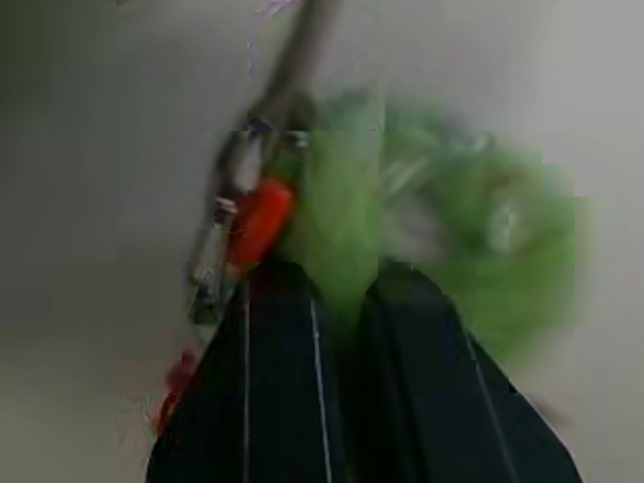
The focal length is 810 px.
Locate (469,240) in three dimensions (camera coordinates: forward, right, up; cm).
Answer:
(11.9, 2.1, 0.0)

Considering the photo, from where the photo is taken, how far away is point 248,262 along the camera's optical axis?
8.7 centimetres

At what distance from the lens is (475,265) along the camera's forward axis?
0.389 ft

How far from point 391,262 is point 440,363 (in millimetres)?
19

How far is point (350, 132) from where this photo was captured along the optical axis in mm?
92

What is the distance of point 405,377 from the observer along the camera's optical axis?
2.79 inches

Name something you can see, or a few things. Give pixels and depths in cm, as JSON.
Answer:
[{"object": "fuzzy lime-green plush keychain", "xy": [463, 220], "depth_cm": 12.0}]

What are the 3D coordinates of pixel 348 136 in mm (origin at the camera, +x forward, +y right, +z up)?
(91, 3, 12)

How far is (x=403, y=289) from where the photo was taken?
8.2cm

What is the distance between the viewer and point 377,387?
2.86 inches

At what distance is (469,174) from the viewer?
0.12 m

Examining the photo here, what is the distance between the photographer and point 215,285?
0.324ft

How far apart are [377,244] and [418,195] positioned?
0.03 m
